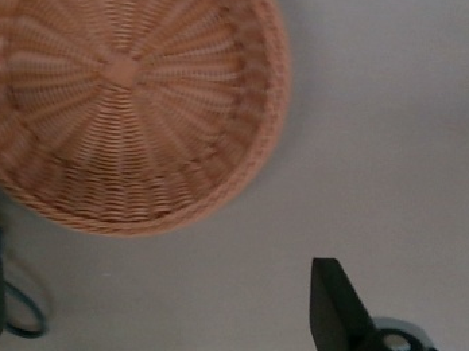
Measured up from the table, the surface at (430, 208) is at 0 centimetres.
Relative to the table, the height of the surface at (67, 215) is 5 centimetres.
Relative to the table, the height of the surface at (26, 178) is 4 centimetres.
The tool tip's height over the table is 35 centimetres.
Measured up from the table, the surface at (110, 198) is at 3 centimetres.
